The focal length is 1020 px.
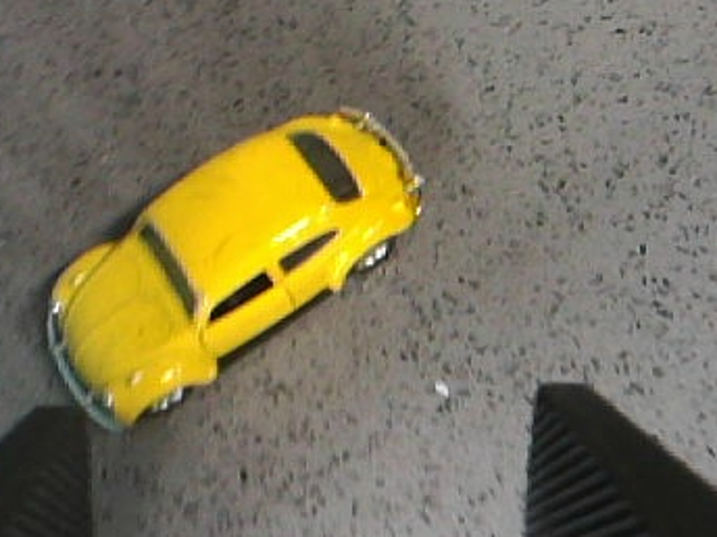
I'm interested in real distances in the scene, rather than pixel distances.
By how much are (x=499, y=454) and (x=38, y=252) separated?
0.486ft

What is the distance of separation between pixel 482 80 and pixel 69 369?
0.15m

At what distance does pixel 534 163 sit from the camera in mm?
298

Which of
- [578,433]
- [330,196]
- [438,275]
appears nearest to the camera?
[578,433]

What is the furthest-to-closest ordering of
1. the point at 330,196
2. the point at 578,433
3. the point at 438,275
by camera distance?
1. the point at 438,275
2. the point at 330,196
3. the point at 578,433

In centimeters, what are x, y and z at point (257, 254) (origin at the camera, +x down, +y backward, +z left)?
(-0.4, -26.2, 2.6)

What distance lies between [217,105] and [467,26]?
8.2cm

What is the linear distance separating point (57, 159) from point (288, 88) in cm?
7.6

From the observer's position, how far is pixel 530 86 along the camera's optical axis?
1.003 ft

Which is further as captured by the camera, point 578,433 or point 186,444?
point 186,444

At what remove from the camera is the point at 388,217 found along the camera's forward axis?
0.28 metres

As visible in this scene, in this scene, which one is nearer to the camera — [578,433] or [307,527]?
[578,433]

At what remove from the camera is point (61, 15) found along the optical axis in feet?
1.09

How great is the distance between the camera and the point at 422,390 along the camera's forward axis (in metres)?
0.28

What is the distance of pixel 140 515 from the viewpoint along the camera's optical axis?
0.919 feet

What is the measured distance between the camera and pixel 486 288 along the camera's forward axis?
28.9 cm

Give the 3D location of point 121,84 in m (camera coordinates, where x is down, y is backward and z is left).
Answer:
(-0.059, -0.322, 0.076)

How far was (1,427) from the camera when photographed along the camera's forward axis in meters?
0.29

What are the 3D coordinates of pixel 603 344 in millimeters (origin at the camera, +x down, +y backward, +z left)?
(20, -280, -66)

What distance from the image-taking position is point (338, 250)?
10.76 inches

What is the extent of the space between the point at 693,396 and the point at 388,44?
0.14 m

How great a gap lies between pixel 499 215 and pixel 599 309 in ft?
0.13

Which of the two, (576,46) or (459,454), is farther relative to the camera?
(576,46)
